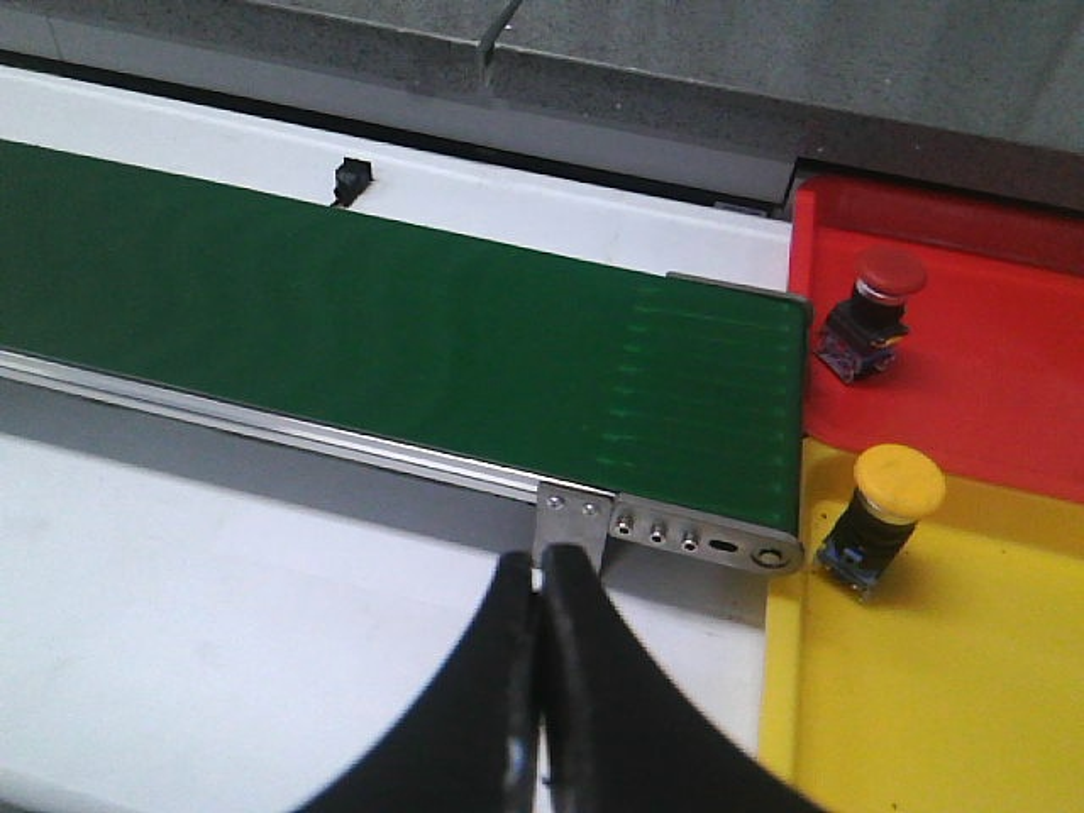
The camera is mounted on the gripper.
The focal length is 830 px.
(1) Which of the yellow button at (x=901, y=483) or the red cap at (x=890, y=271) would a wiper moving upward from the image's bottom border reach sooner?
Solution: The yellow button
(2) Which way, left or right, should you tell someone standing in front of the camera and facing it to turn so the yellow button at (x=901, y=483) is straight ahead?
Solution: Left
